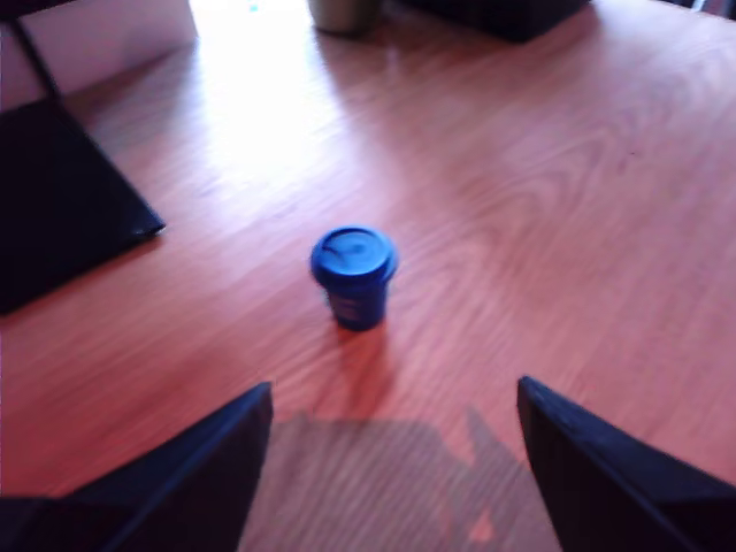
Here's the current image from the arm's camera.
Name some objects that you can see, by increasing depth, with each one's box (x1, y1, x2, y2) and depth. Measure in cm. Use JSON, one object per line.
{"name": "blue cup with lid", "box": [310, 225, 398, 331], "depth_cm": 20.7}
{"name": "black flat base", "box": [0, 100, 164, 314], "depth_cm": 28.6}

